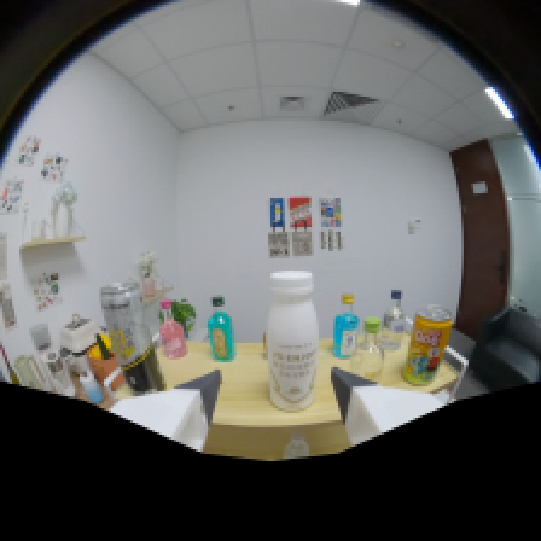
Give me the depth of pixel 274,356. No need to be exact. 19 centimeters
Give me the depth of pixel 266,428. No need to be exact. 17 centimeters
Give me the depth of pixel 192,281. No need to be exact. 206 centimeters
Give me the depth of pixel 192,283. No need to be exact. 206 centimeters
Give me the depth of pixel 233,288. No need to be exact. 206 centimeters
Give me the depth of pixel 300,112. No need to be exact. 167 centimeters
